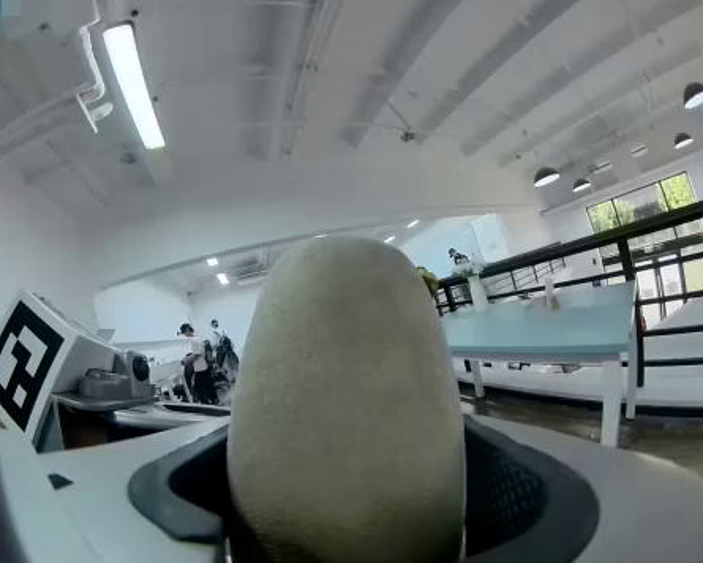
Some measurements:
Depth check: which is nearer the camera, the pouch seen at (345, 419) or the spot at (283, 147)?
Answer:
The pouch seen at (345, 419).
